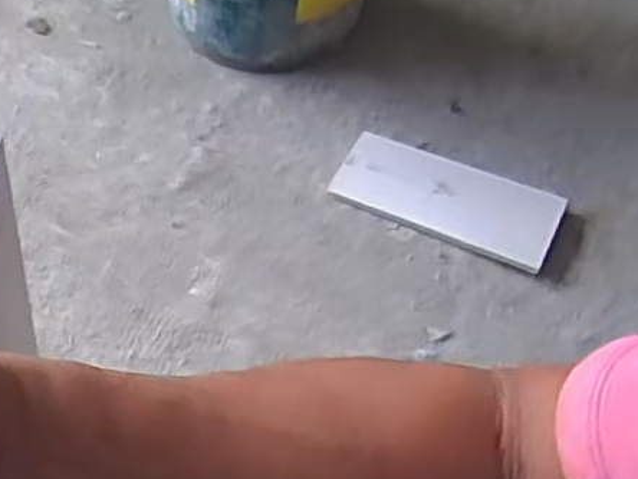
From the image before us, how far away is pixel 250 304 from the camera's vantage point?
96.8cm

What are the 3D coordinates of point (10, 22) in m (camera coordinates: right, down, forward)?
(-0.419, -0.299, 1.167)

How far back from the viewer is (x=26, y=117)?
1.072 m

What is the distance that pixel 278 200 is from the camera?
1.040 metres

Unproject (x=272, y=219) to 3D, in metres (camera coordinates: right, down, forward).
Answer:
(-0.055, -0.023, 1.027)

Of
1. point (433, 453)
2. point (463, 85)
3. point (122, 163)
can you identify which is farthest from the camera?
point (463, 85)

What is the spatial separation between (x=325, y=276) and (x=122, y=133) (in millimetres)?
303

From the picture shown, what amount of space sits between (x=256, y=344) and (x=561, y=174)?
40.8 centimetres

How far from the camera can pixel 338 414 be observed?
36.6 centimetres

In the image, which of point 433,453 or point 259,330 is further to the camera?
point 259,330

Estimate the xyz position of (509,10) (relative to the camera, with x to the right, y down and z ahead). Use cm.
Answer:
(24.5, -30.8, 128.0)

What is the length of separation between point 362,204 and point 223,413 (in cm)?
70.5

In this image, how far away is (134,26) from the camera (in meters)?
1.192

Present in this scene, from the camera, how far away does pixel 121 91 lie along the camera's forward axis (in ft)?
3.658

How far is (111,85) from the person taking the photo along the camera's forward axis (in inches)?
44.12

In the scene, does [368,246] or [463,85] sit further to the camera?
[463,85]

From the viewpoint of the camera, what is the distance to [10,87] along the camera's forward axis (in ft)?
3.608

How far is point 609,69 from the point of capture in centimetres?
120.8

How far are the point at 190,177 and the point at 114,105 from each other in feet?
0.485

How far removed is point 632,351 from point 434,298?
0.638 metres

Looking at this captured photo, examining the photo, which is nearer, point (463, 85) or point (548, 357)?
point (548, 357)

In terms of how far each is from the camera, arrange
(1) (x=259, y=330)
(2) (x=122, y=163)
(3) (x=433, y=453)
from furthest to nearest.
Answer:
(2) (x=122, y=163) > (1) (x=259, y=330) > (3) (x=433, y=453)

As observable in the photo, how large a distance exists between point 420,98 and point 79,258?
465mm
